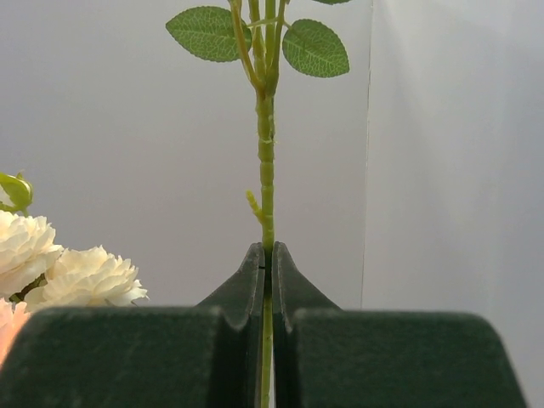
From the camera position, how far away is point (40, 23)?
432mm

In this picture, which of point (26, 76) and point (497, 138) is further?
point (26, 76)

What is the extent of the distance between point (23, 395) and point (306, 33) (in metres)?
0.138

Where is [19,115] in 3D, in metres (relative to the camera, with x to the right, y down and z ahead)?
(-0.329, -0.121, 0.430)

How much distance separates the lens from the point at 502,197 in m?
0.363

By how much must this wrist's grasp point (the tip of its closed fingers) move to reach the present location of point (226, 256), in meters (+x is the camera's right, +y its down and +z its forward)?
(-0.071, 0.057, 0.378)

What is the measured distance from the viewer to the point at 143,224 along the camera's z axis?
1.593ft

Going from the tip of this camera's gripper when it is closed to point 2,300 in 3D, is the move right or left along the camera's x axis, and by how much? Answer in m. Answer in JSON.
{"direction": "left", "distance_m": 0.115}

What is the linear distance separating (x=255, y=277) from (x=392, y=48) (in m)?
0.555

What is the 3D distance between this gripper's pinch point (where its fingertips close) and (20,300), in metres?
0.159

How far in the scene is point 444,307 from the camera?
43.3 cm

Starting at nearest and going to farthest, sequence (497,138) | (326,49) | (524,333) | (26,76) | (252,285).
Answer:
(252,285), (326,49), (524,333), (497,138), (26,76)

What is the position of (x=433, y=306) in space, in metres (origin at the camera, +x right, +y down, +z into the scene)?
(0.219, 0.135, 0.452)

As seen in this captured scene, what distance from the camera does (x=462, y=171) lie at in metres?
0.411

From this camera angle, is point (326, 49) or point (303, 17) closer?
point (326, 49)

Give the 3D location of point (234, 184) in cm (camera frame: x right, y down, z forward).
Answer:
(-6.0, -3.7, 52.6)

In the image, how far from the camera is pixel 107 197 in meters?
0.469

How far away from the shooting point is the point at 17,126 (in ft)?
1.410

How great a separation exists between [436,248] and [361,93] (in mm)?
298

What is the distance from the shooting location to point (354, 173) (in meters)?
0.589

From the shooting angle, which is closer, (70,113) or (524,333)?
(524,333)

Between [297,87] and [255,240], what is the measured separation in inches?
10.34

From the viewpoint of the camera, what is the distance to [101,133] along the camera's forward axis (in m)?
0.463

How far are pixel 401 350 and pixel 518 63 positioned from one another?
0.438m

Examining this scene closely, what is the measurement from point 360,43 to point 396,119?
16.3cm

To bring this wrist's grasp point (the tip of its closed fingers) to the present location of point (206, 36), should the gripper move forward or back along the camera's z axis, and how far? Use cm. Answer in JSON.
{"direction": "back", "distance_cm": 2.1}

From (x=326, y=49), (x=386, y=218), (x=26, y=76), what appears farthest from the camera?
(x=386, y=218)
